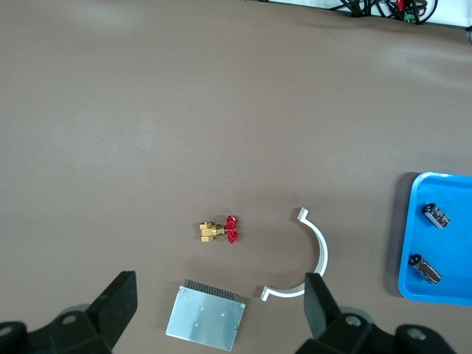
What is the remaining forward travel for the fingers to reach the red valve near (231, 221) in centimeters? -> 36.7 cm
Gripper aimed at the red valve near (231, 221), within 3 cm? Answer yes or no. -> No
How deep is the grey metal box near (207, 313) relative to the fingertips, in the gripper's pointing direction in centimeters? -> 35.4 cm
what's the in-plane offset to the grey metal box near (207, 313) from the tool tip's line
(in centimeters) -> Left 4.8 cm, down 22.0 cm
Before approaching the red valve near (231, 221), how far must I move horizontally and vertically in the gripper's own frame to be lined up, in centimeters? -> Left 0.2 cm, down 4.7 cm
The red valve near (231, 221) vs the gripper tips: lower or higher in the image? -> Higher
